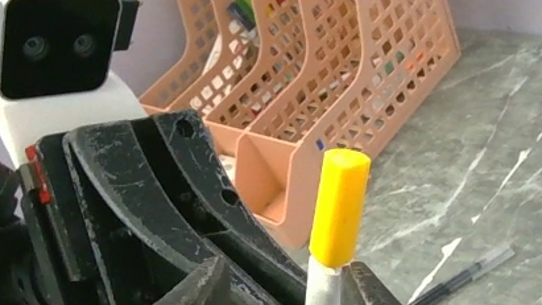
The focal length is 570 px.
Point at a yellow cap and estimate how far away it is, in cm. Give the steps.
Location: (346, 165)
Edge pixels: (329, 267), (348, 150)
Apparent span = sqrt((348 - 329)^2 + (267 - 150)^2) = 119 px
Real span: about 3.2 cm
Depth = focal length * real span / apparent span = 570 * 3.2 / 119 = 15.3 cm
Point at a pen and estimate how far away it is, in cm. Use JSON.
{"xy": [497, 256], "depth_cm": 46.8}
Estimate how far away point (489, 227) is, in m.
0.495
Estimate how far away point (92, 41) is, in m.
0.208
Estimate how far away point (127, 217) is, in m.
0.183
